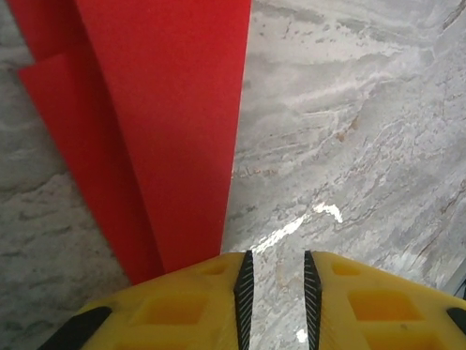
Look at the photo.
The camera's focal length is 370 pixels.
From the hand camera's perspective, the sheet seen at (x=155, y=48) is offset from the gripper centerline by six centimetres up.
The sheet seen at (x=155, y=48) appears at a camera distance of seven centimetres.
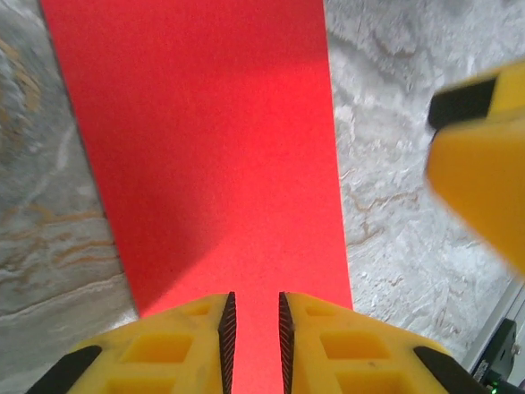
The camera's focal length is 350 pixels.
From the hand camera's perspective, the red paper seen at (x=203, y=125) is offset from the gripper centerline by four centimetres up.
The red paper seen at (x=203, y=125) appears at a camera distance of ten centimetres.
